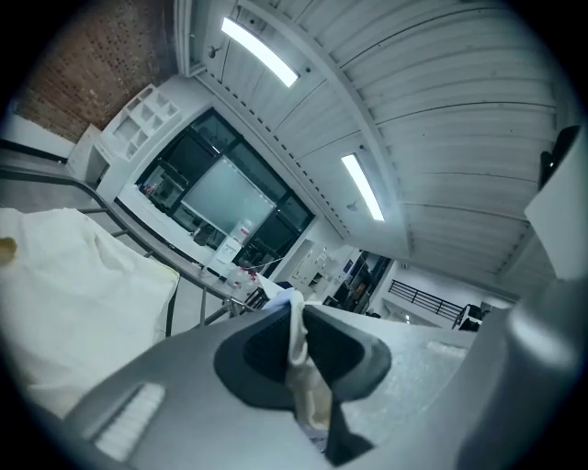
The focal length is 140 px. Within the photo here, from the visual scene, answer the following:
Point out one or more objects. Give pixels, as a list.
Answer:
- cloth (304,386)

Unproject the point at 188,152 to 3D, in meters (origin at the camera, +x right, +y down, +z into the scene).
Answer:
(-2.035, -1.620, 2.019)

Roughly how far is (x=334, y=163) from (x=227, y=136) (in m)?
2.237

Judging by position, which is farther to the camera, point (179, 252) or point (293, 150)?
point (293, 150)

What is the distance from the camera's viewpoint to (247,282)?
7.577 ft

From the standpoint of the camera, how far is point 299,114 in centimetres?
159.8

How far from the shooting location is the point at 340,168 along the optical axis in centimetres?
209.9

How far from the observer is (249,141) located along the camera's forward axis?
246.8 centimetres

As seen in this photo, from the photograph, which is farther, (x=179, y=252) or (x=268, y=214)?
(x=268, y=214)

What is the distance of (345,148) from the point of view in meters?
1.690

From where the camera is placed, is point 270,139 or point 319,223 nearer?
point 270,139

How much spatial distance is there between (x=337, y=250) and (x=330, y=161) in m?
2.559

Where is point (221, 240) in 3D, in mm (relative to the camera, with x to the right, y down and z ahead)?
(-1527, 69, 2695)

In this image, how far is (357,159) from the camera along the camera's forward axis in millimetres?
1365

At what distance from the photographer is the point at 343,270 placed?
13.881ft

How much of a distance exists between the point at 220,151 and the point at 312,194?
7.107 ft

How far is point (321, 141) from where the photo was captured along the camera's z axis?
1853mm

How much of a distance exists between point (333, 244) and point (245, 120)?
358.4 cm
